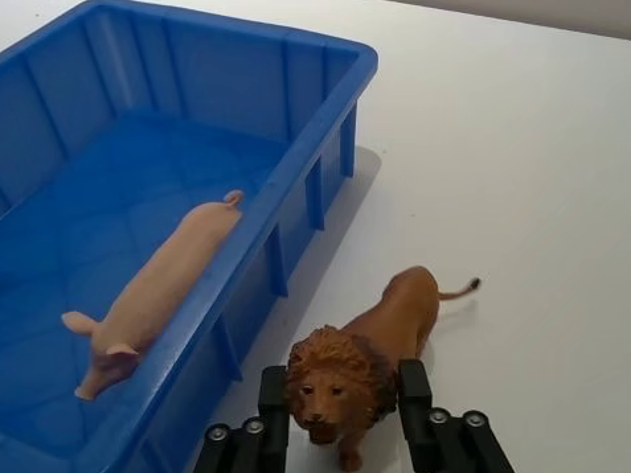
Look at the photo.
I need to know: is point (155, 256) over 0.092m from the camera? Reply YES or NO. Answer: YES
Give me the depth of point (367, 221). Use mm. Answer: approximately 285mm
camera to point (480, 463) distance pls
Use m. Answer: approximately 0.132m
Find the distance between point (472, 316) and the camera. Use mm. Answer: approximately 242mm
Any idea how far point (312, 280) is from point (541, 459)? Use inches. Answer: approximately 4.9in
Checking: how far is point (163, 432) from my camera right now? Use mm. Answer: approximately 166mm
